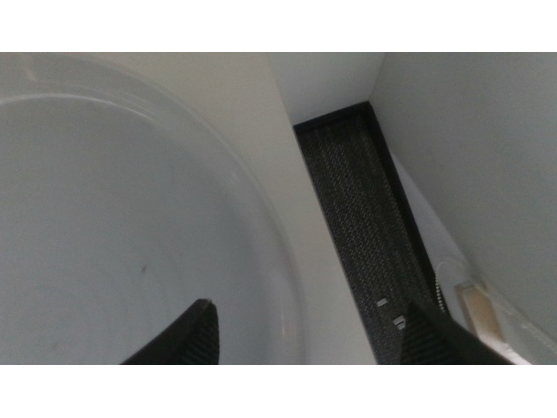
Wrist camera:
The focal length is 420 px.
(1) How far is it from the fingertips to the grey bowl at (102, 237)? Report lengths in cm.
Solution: 10cm.
